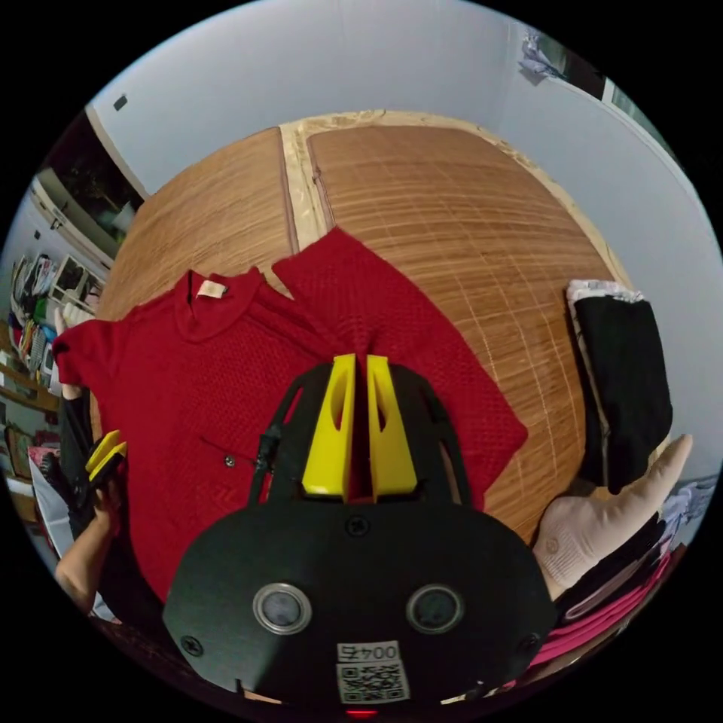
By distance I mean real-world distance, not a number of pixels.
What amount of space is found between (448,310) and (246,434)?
0.297 m

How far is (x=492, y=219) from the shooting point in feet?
0.969

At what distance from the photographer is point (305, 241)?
29.3 centimetres

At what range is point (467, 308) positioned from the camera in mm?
253

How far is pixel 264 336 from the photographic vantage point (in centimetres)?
24.8

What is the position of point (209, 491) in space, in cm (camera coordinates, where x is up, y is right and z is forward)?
(-16.9, -20.8, 20.8)

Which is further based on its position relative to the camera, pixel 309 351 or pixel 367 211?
pixel 367 211

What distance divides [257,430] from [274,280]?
20.5 centimetres

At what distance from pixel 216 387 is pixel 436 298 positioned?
316mm

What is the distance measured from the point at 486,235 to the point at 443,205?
0.321 feet

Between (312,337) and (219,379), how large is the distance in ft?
0.466

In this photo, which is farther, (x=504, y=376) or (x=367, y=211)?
(x=367, y=211)

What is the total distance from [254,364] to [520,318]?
370mm

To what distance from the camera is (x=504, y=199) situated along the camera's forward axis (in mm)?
313

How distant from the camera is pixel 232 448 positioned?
221mm

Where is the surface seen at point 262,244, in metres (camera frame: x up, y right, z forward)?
(0.208, -0.171, 0.298)

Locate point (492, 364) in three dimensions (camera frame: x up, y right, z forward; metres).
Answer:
(0.003, 0.163, 0.234)

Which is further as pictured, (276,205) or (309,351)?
(276,205)

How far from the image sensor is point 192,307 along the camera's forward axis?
0.267 m

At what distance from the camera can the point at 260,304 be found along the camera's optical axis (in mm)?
253

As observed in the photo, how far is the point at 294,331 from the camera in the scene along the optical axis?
24.4 centimetres
